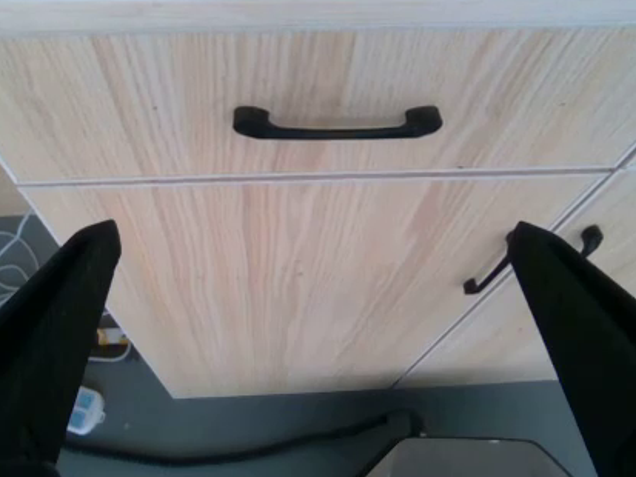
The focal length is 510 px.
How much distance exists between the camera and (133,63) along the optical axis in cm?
27.0

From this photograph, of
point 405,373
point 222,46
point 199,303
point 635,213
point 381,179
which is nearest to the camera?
point 222,46

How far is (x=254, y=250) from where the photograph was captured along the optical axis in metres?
0.460

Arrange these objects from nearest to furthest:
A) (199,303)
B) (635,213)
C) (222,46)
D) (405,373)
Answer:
(222,46) < (635,213) < (199,303) < (405,373)

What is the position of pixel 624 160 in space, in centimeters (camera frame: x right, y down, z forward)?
(23.0, -5.8, 40.4)

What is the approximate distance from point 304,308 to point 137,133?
13.07 inches

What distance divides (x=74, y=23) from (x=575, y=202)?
39.9cm

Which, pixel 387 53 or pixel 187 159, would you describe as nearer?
pixel 387 53

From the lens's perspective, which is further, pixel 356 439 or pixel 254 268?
pixel 356 439

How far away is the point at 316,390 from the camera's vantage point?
949mm

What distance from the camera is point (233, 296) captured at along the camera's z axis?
544 mm

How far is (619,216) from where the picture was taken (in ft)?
1.575

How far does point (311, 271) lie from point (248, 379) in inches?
15.92

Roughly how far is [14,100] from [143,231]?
154 mm

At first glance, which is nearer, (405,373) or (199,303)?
(199,303)

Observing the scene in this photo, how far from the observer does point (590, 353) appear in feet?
0.331

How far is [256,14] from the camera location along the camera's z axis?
0.834 feet

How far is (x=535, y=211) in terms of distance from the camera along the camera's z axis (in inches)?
17.94

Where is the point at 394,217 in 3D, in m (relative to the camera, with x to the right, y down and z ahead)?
(0.065, -0.017, 0.440)

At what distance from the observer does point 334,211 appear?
419mm

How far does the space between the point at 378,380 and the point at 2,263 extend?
804mm

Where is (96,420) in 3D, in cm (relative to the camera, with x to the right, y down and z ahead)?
(-41.1, 33.9, 91.0)

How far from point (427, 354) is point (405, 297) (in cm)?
24.7
